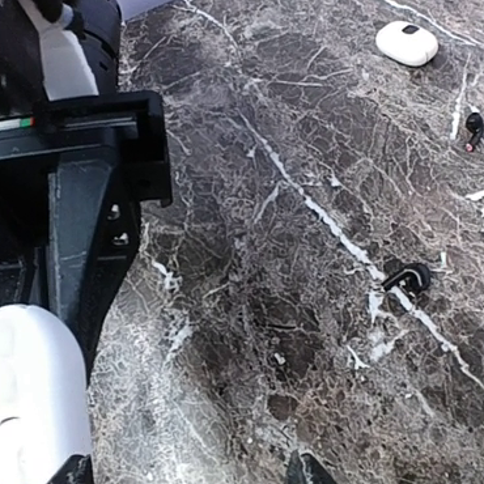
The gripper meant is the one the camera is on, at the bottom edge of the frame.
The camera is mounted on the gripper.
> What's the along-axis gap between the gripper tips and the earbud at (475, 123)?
around 22.6 centimetres
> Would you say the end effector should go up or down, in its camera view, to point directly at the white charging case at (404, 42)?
up
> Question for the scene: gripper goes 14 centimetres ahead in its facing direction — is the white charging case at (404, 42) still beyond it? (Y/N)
Y
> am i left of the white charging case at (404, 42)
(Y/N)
Y
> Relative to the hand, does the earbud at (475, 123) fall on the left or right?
right
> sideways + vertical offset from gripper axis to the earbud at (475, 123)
right: 21.0 centimetres, up: 5.2 centimetres
